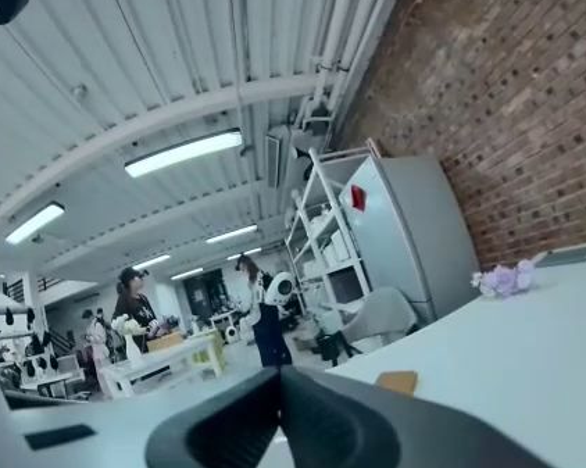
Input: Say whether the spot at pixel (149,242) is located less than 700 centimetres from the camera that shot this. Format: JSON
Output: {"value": true}
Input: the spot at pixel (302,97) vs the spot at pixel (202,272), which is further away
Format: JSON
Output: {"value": "spot at pixel (202,272)"}
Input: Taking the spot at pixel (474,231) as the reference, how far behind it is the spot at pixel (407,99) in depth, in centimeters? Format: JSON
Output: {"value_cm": 23}
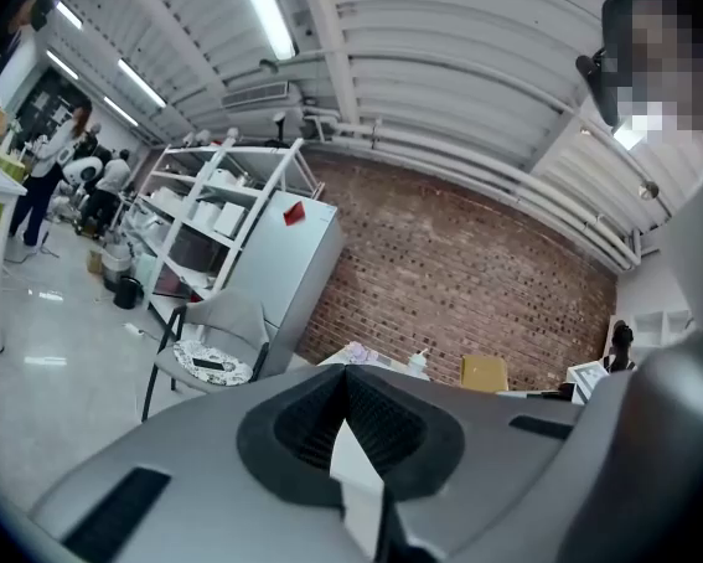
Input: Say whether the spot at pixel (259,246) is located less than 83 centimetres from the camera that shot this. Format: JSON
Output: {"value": false}
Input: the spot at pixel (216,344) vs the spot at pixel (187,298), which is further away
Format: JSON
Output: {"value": "spot at pixel (187,298)"}
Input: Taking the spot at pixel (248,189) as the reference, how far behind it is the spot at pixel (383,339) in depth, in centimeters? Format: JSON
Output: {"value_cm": 32}
